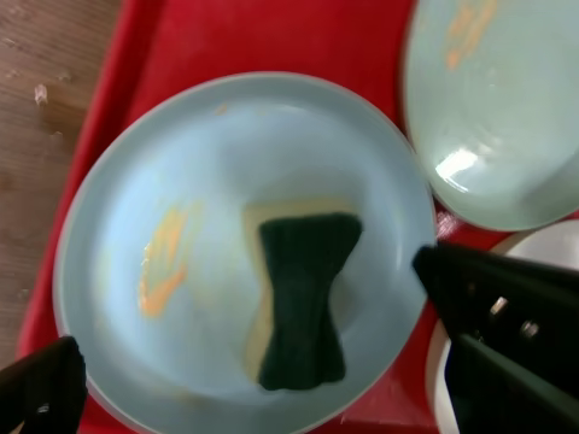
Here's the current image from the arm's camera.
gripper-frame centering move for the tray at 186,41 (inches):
1.3 to the left, 2.6 up
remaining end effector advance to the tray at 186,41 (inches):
4.5
